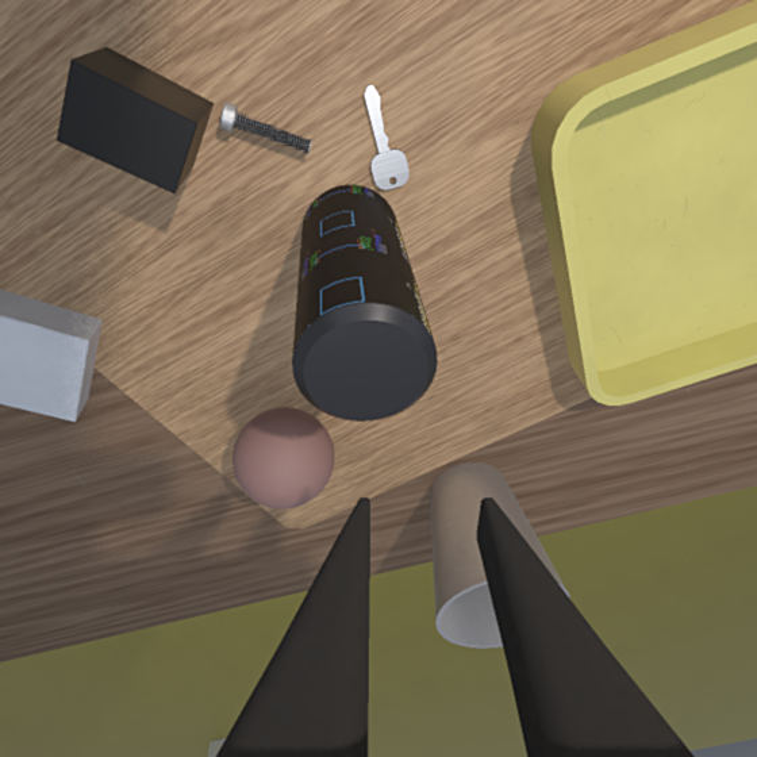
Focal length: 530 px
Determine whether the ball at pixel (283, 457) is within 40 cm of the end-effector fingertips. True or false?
True.
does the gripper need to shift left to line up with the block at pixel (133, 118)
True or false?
True.
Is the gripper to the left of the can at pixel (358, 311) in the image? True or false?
False.
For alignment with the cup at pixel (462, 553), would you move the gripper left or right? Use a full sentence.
Relative to the gripper, the cup at pixel (462, 553) is on the right.
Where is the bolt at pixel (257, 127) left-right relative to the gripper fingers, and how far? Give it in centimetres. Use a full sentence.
Seen from the wrist camera, the bolt at pixel (257, 127) is offset from the fingertips by 6.9 cm to the left.
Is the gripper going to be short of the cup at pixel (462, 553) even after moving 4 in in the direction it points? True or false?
True.
